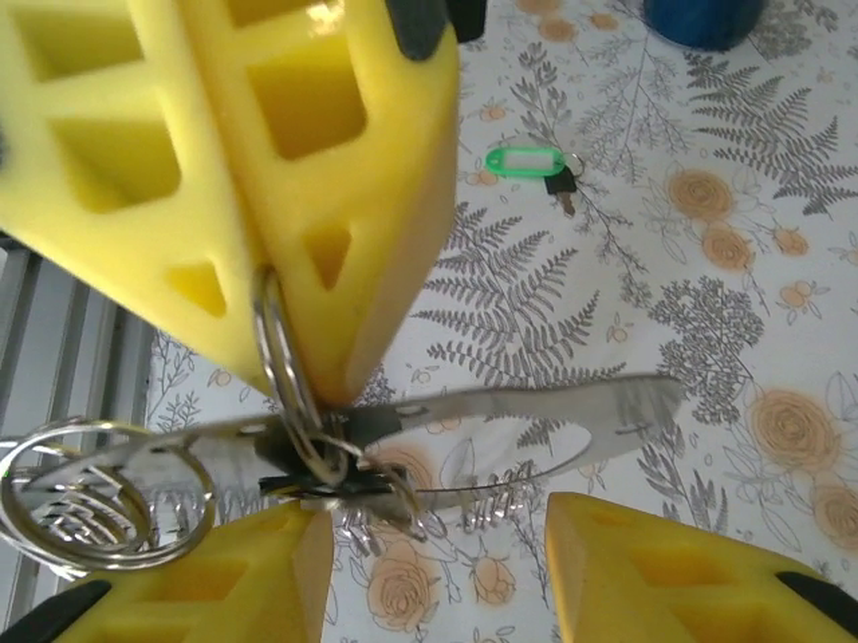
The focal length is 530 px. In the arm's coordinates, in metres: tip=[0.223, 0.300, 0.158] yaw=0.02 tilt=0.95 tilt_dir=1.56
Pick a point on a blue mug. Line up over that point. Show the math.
Blue mug: at (713, 26)
Going straight down, the gripper lands at: (426, 573)
Error right in the picture ≈ 0.205 m
Error up in the picture ≈ 0.339 m
Picture right, in the arm's axes = (cos(yaw), sin(yaw)) = (cos(0.02), sin(0.02)) = (1.000, 0.020)
Picture up, in the arm's axes = (-sin(yaw), cos(yaw)) = (-0.020, 1.000)
Move = error right · picture right + error up · picture up = 0.205 · (1.000, 0.020) + 0.339 · (-0.020, 1.000) = (0.198, 0.343) m
New position = tip + move = (0.223, 0.300) + (0.198, 0.343) = (0.421, 0.643) m
Length of the move = √(0.198² + 0.343²) = 0.396 m
Already lined up (within 0.02 m)? 0.396 ≥ 0.02, so no
